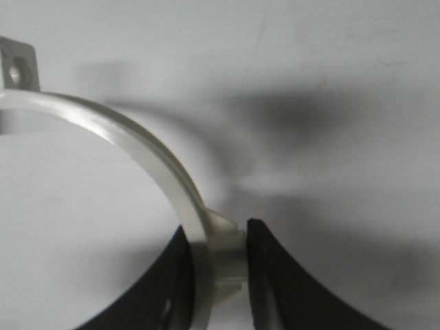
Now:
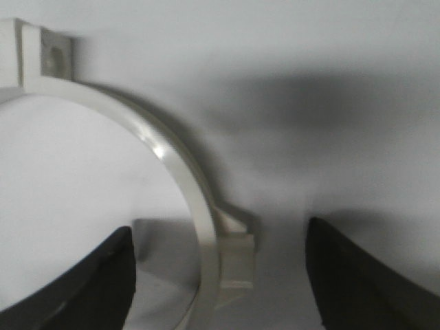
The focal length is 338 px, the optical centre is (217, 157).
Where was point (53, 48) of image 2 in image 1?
moved
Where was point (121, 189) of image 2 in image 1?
[42, 209]
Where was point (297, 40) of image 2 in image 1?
[174, 88]
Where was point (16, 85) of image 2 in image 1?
out of view
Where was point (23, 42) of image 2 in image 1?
out of view
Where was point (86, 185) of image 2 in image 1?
[15, 207]
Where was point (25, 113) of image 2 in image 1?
out of view
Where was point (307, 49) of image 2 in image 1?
[183, 94]
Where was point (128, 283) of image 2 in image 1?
on the gripper
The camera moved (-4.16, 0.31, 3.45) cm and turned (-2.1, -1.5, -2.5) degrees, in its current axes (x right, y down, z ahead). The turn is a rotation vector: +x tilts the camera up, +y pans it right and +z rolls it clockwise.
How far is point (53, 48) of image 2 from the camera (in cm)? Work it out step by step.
In image 1: it moved, so can't triangulate
Estimated depth ≈ 11.1 cm
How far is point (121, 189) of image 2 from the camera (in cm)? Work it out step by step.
In image 1: (42, 209)
Lens distortion: small
With the camera's turn undone = (42, 209) rotated by (2.1, 1.5, 2.5) degrees = (52, 188)
Disparity in x = 52 - 121 = -69 px
Pixels from centre = 52 - 217 = -165 px
Depth = (focal length * move right - pixels from centre * move ahead) / disparity = (338 * (-4.16) - (-165) * 3.45) / (-69) = (-1406.08 - (-569.25)) / (-69) = -836.83 / (-69) = 12.1 cm
